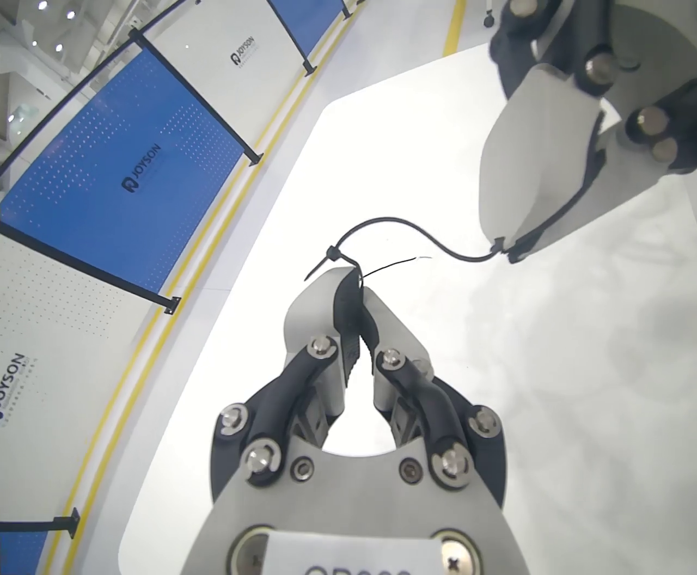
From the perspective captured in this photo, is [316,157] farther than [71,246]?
No

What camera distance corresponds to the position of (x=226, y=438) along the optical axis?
6.6 centimetres

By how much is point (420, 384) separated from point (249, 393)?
332 millimetres

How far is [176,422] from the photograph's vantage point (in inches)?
15.42

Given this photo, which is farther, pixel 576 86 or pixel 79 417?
pixel 79 417

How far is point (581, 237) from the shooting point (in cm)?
23.5

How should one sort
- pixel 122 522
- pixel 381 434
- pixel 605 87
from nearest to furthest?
1. pixel 605 87
2. pixel 381 434
3. pixel 122 522

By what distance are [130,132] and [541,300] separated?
2.33 m

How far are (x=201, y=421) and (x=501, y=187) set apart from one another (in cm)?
45.1

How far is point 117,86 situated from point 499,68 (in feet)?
7.78

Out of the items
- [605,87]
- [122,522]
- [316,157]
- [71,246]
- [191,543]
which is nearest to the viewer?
[605,87]

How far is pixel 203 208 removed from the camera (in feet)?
6.63

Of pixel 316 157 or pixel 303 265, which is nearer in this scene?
pixel 303 265

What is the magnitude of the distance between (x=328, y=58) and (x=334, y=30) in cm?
74.0

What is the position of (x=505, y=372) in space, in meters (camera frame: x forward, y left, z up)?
(0.221, -0.130, -0.073)

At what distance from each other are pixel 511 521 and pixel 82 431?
2440 millimetres

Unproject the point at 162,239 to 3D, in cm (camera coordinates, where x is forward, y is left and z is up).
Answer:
(182.7, 139.0, 34.8)

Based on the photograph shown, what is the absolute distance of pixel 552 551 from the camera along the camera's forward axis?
0.520 feet

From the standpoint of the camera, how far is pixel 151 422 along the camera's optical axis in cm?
143.9

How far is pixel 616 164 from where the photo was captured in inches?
2.83

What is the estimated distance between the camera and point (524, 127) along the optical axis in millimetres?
69

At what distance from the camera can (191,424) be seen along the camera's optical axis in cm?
37.2

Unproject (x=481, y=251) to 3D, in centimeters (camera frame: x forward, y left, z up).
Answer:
(27.9, -13.6, 4.0)
